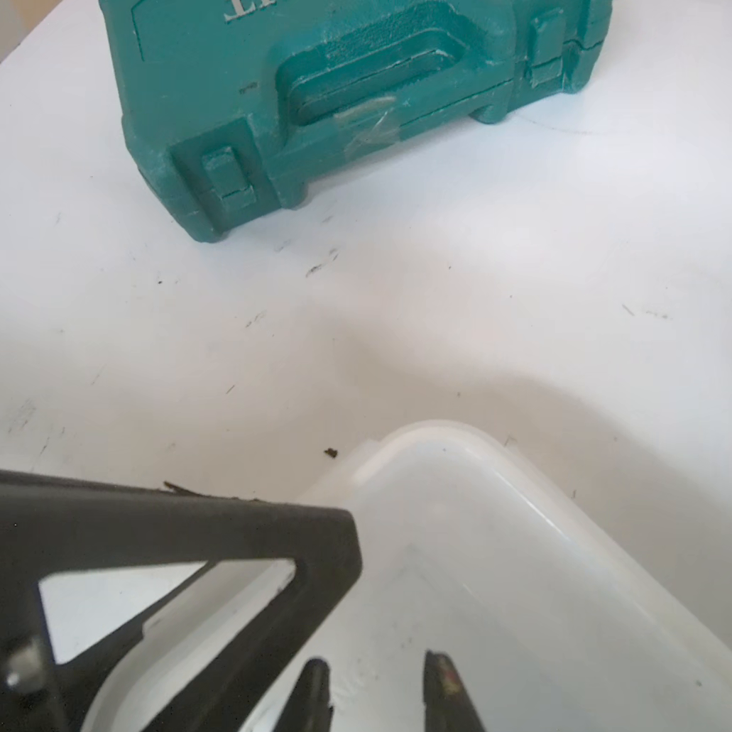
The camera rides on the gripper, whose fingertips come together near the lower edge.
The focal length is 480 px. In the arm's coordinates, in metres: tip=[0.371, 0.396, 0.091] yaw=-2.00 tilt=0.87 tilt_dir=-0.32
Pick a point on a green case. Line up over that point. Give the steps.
Green case: pixel (265, 90)
Going straight down, the gripper lands at: (398, 665)
Error right in the image: about -0.054 m
Error up in the image: about 0.229 m
Image right, in the arm's axes = (cos(yaw), sin(yaw)) = (cos(-2.00), sin(-2.00)) = (-0.416, -0.909)
Image up, in the arm's axes = (-sin(yaw), cos(yaw)) = (0.909, -0.416)
Move = error right * image right + error up * image up = -0.054 * (-0.416, -0.909) + 0.229 * (0.909, -0.416) = (0.231, -0.046) m
Goal = tip + move = (0.371, 0.396) + (0.231, -0.046) = (0.602, 0.350) m
Distance to move = sqrt(0.231^2 + (-0.046)^2) = 0.236 m
Lined up to begin with (within 0.02 m)? 0.236 >= 0.02, so no
